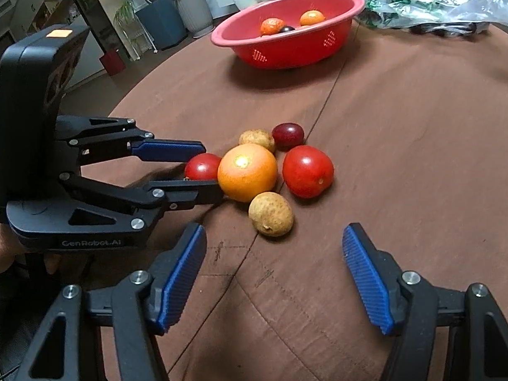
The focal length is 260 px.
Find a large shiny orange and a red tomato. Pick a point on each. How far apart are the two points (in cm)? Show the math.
Large shiny orange: at (247, 170), depth ≈ 15.3 cm
Red tomato: at (307, 170), depth ≈ 14.7 cm
Offset across the image ≈ 3.6 cm
Depth offset = 15.3 - 14.7 = 0.6 cm
Straight-line distance = sqrt(offset across the image^2 + depth offset^2) = sqrt(3.6^2 + 0.6^2) = 3.6 cm
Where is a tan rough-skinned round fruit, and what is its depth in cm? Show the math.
Location: (270, 213)
Opposite edges: (260, 194), (282, 235)
Apparent size = sqrt((282 - 260)^2 + (235 - 194)^2) = 47 px
True size ≈ 2.7 cm
Distance from the camera = focal length * true size / apparent size = 260 * 2.7 / 47 = 14.9 cm
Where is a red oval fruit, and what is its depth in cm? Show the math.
Location: (289, 134)
Opposite edges: (274, 140), (302, 129)
Apparent size = sqrt((302 - 274)^2 + (140 - 129)^2) = 30 px
True size ≈ 2.3 cm
Distance from the camera = focal length * true size / apparent size = 260 * 2.3 / 30 = 19.9 cm
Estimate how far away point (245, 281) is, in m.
0.14
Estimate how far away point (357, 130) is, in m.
0.19
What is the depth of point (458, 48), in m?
0.23
